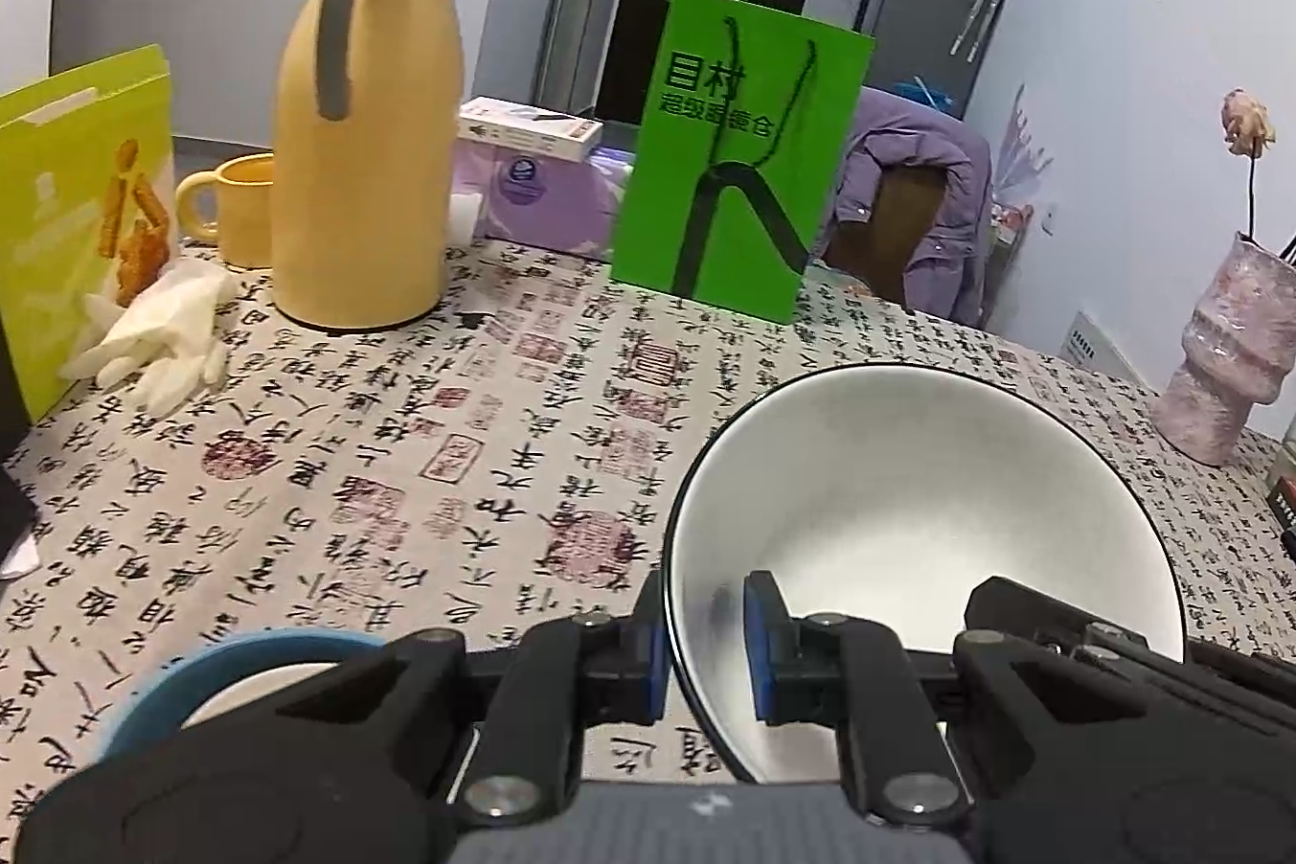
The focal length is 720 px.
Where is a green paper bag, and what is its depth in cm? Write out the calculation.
Location: (738, 157)
Endpoints: (640, 130), (836, 181)
Size in the image = √((836 − 640)² + (181 − 130)²) = 203 px
True size ≈ 17.8 cm
Distance = focal length × true size / size in the image = 720 × 17.8 / 203 = 63.1 cm
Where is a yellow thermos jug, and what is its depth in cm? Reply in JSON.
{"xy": [364, 157], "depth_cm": 41.6}
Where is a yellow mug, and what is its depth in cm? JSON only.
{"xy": [235, 205], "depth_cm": 49.5}
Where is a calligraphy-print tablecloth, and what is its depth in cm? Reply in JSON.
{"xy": [383, 483], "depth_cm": 37.0}
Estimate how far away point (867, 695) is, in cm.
8.1
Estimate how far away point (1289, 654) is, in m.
0.42
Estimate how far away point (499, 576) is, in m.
0.34
